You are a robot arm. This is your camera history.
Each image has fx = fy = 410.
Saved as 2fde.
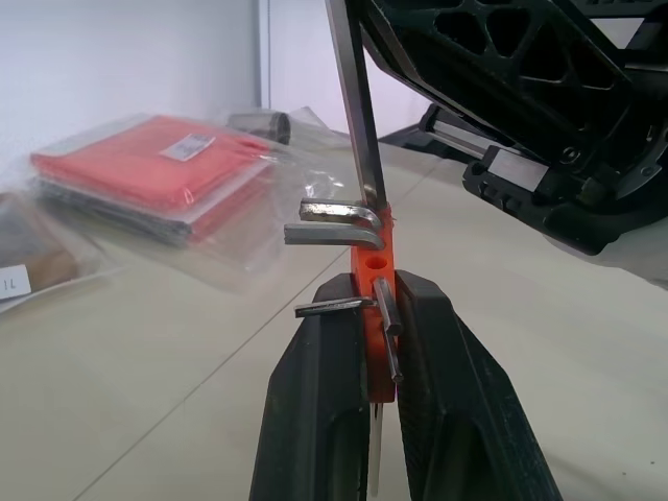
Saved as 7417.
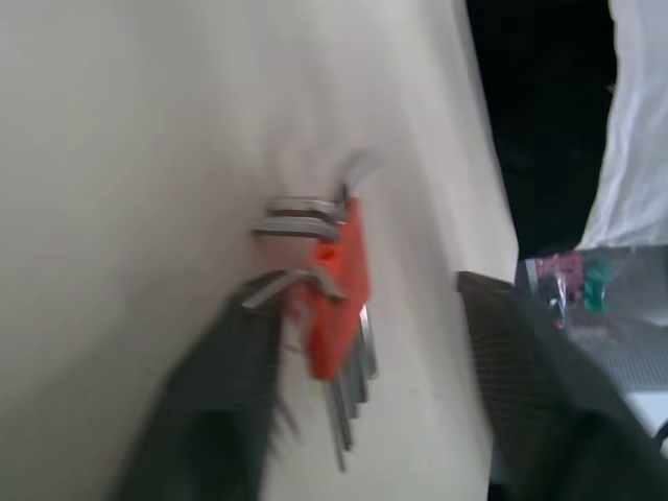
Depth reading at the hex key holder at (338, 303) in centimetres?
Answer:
Roughly 9.3 cm
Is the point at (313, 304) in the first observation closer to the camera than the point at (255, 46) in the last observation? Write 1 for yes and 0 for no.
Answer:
1
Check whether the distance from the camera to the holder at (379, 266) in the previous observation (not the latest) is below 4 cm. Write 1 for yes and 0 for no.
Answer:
0
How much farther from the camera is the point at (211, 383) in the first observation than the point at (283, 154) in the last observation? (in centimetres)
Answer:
18.0 cm
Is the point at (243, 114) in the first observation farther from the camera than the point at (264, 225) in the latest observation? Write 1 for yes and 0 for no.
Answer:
1
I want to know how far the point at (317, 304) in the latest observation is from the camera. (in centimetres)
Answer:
Roughly 8.9 cm
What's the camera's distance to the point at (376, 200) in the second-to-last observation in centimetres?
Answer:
Roughly 8.7 cm
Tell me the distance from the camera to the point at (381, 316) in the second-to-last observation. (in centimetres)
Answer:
Roughly 7.9 cm
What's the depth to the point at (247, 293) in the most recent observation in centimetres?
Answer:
Roughly 8.2 cm
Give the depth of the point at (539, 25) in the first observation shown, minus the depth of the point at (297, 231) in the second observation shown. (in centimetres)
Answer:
-2.4 cm
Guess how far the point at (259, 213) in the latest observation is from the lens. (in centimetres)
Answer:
Roughly 9.5 cm
